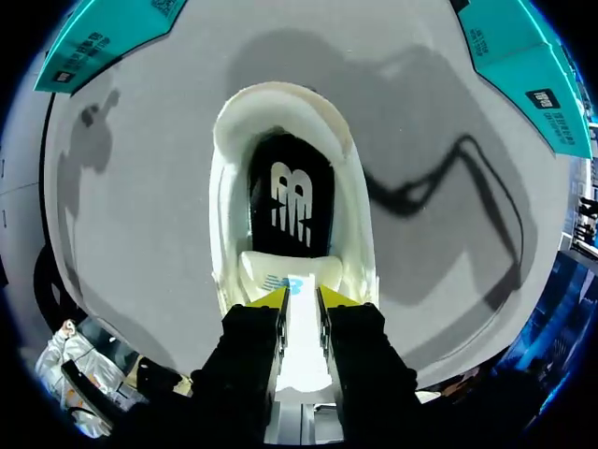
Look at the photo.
How far away from the viewer does the black insole seen at (291, 195) sit, in inches?
Answer: 5.3 inches
Of the surface at (177, 295) and the surface at (131, 192), which lies nearer to the camera?
Answer: the surface at (131, 192)
Which has the lower depth value, the surface at (267, 302) or the surface at (458, 255)?
Answer: the surface at (267, 302)
camera to the surface at (440, 260) distance pls
Answer in inches.
Answer: 7.3 inches
Check which of the surface at (407, 326) and the surface at (409, 153) is farther from the camera.
Answer: the surface at (407, 326)
